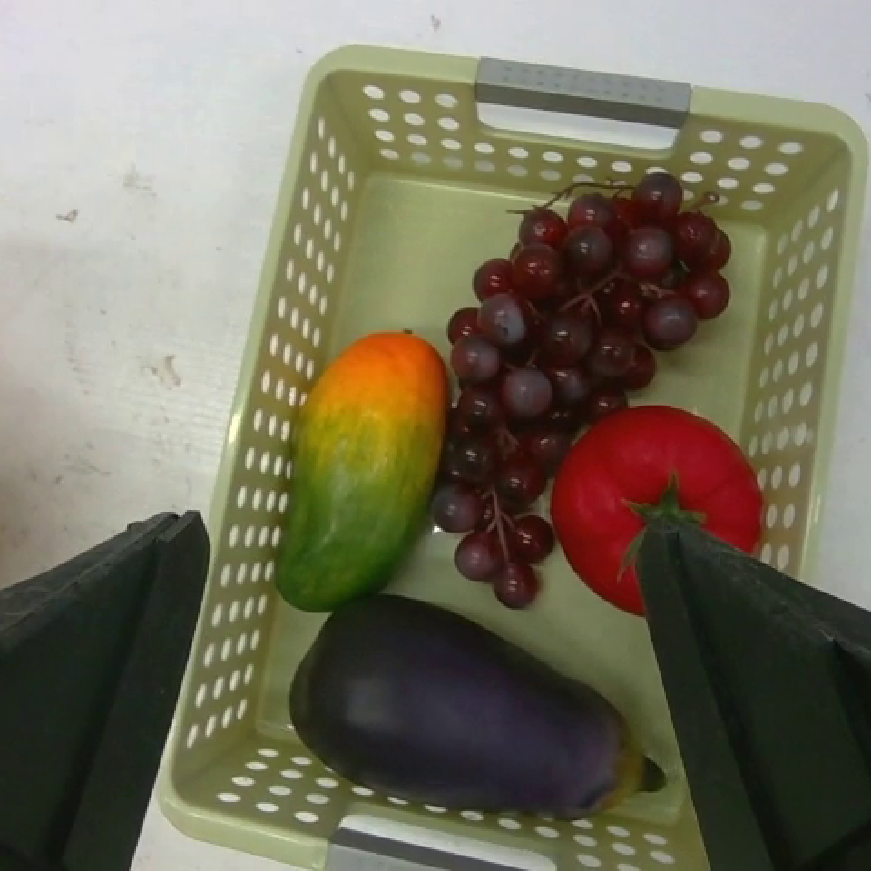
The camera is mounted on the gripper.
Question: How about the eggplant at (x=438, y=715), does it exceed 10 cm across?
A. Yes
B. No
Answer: B

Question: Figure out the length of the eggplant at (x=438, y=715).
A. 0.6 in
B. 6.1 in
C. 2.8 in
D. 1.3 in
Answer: B

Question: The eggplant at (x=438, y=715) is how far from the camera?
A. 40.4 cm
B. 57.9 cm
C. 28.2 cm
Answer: C

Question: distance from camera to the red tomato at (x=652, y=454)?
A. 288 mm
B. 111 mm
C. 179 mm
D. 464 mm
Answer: A

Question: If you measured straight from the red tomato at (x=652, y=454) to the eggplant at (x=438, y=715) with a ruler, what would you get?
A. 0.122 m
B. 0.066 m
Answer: A

